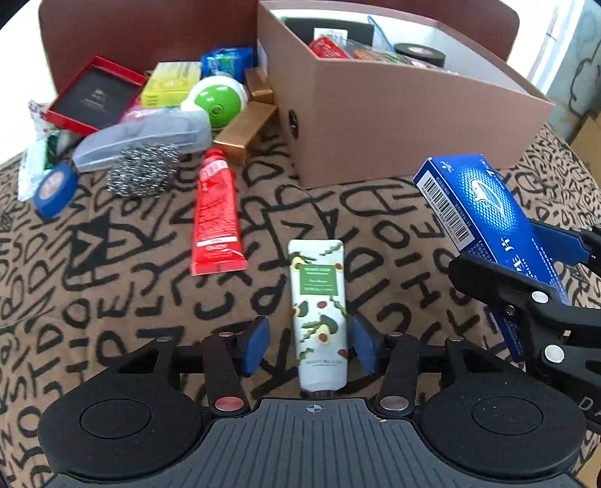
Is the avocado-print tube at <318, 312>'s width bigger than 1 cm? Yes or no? yes
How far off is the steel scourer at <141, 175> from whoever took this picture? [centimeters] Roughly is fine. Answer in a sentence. From the viewpoint of this photo, the steel scourer at <141, 175> is 19 cm away.
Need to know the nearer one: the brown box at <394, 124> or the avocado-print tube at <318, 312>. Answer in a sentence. Depth-wise, of the brown box at <394, 124> and the avocado-print tube at <318, 312>, the nearer is the avocado-print tube.
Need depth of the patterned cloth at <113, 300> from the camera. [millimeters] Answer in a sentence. From where the picture was taken, the patterned cloth at <113, 300> is about 161 mm away.
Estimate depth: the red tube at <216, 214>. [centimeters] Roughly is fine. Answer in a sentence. In this image, the depth of the red tube at <216, 214> is roughly 20 cm.
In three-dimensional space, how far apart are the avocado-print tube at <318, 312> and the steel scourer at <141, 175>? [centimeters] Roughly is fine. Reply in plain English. Straight-line distance, the avocado-print tube at <318, 312> to the steel scourer at <141, 175>: 17 cm.
